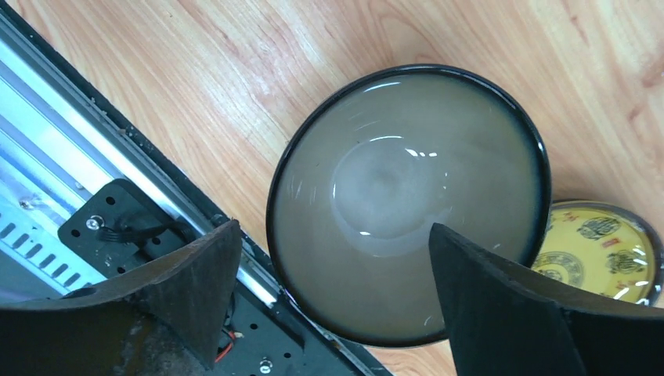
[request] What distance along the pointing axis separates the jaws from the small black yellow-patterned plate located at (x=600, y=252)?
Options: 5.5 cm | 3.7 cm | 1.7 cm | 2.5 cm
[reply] 3.7 cm
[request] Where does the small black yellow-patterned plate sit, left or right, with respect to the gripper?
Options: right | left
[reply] right
